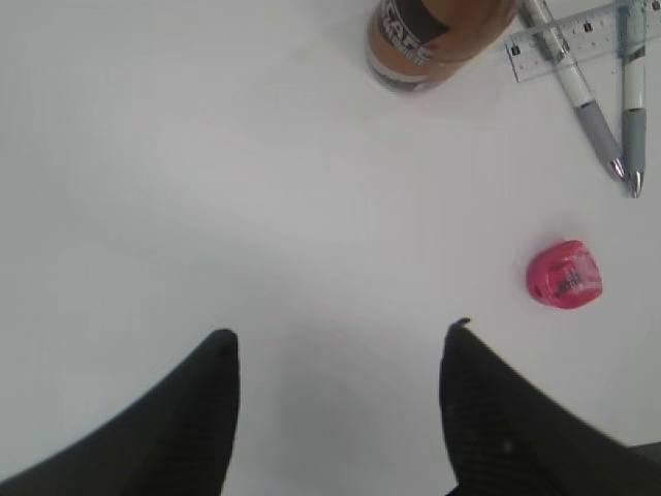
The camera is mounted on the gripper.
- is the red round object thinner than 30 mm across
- No.
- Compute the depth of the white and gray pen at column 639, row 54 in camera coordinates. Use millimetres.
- 322 mm.
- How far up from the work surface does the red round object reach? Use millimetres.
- 18 mm.
